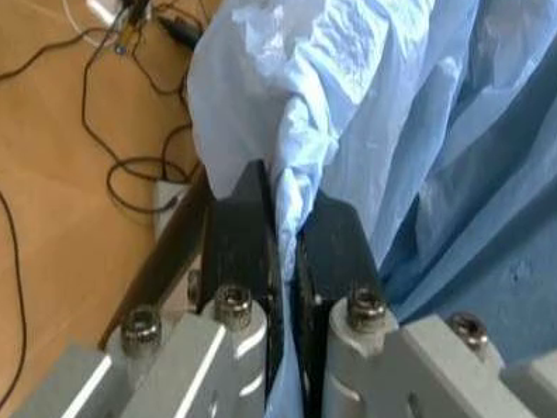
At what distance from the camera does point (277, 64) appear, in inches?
4.9in.
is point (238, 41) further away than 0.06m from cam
Yes.
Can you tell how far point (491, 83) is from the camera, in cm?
17.4cm.
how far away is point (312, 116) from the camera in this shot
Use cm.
11.8cm.
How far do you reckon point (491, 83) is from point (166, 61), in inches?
48.5in.
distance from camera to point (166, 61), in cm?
129.9cm.
